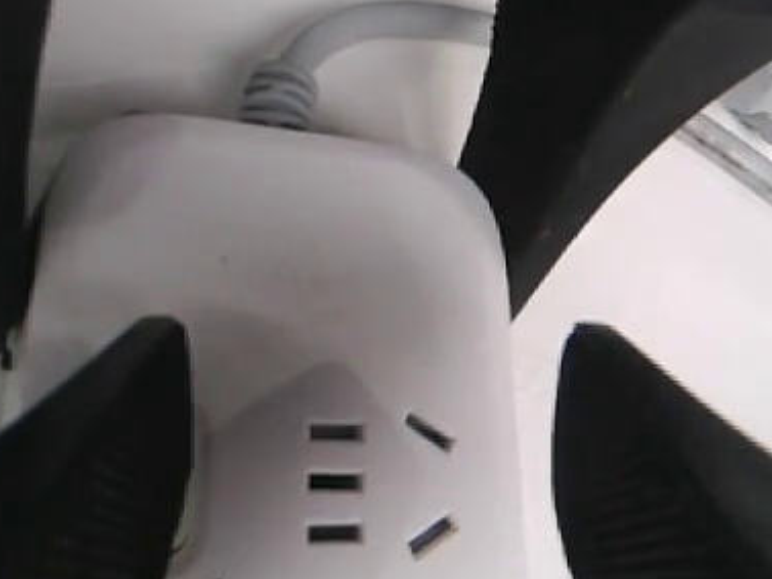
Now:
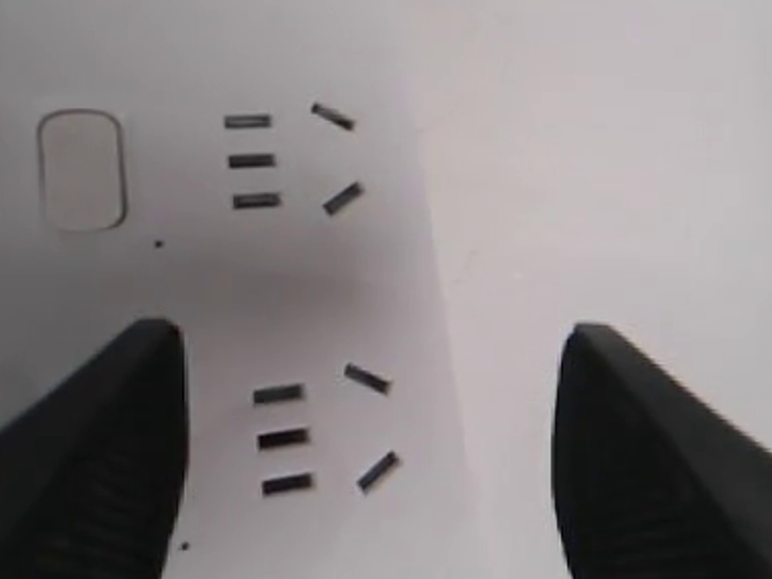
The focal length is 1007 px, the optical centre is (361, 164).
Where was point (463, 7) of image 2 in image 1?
hidden
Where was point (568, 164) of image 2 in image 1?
out of view
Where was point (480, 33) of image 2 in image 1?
hidden
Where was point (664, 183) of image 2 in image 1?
out of view
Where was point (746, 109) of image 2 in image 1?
out of view
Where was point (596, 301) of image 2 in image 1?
out of view
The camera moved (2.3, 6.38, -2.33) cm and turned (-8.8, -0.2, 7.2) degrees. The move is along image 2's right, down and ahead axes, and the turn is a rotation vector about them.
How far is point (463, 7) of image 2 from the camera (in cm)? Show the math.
Match in image 1: hidden, so can't triangulate
Estimated depth: about 21.4 cm
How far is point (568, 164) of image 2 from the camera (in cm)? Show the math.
Match in image 1: out of view, so can't triangulate
Estimated depth: about 21.6 cm
